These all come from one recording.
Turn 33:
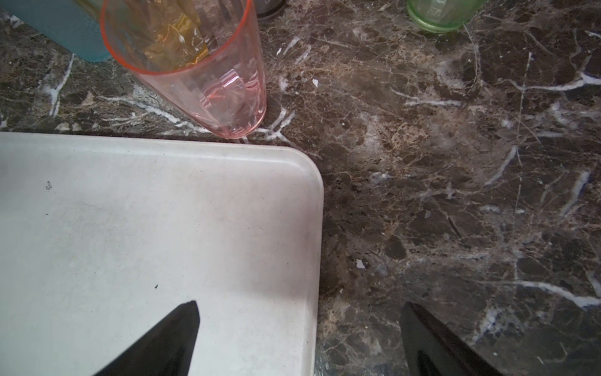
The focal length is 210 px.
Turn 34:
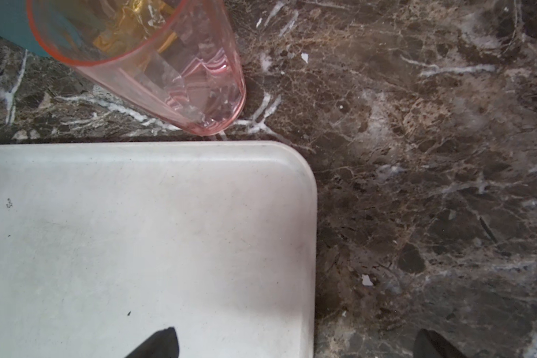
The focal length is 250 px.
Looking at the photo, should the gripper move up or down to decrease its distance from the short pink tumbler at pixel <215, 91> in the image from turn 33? up
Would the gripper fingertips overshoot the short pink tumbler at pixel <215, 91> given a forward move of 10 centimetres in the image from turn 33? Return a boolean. true
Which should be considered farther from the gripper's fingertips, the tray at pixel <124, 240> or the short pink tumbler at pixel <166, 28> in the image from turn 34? the tray
